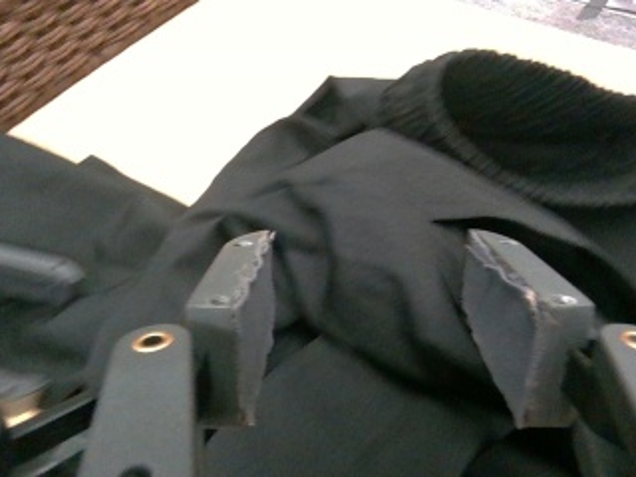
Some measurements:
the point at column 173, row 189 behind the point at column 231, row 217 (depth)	2.3 inches
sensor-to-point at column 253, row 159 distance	9.8 inches
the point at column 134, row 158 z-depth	11.5 inches
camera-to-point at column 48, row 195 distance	10.7 inches
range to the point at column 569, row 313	2.7 inches
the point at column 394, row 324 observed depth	6.7 inches
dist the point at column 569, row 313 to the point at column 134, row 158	11.2 inches
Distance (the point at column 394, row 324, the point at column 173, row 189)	6.6 inches
